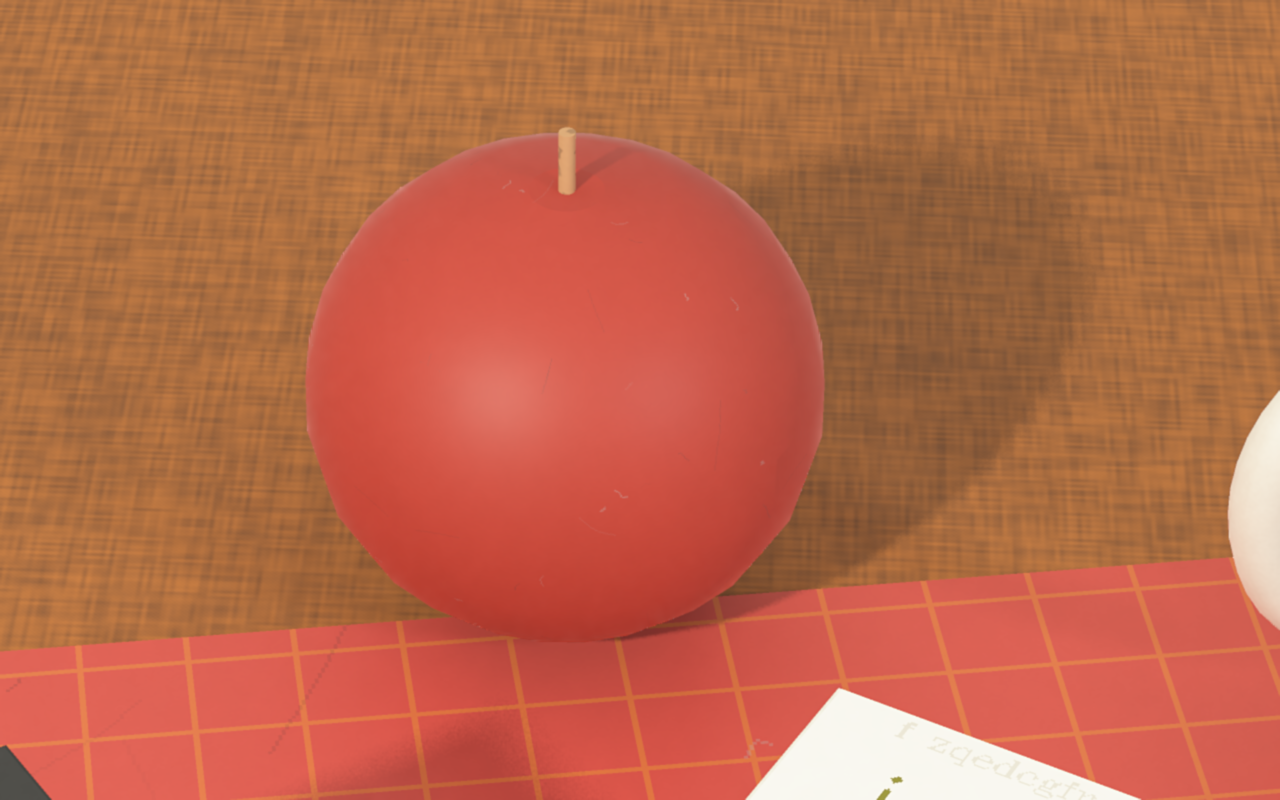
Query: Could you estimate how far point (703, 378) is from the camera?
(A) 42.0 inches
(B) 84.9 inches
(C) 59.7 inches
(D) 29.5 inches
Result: (D)
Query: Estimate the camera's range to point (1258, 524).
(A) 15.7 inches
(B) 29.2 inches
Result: (B)
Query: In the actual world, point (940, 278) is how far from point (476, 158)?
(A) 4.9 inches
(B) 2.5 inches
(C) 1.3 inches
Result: (A)
